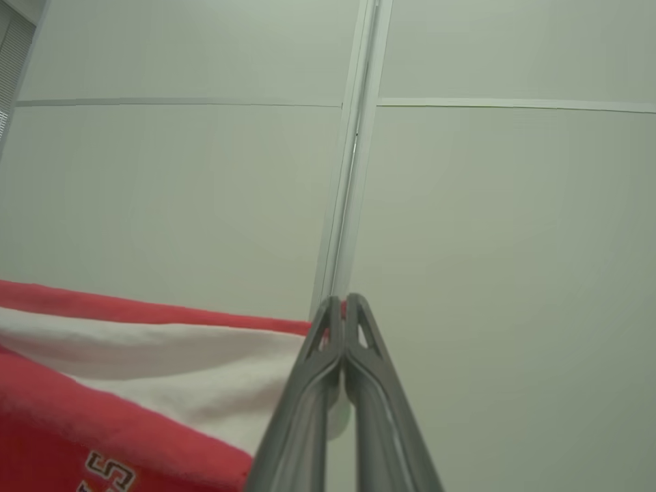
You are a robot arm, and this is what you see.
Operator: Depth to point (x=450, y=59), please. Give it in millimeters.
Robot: 694 mm
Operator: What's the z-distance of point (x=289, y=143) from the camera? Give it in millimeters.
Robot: 757 mm
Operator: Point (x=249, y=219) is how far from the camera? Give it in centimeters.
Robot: 74.1 cm
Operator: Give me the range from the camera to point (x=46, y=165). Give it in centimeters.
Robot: 92.4 cm
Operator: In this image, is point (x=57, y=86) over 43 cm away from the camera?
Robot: Yes
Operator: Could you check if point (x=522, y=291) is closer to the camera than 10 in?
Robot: No
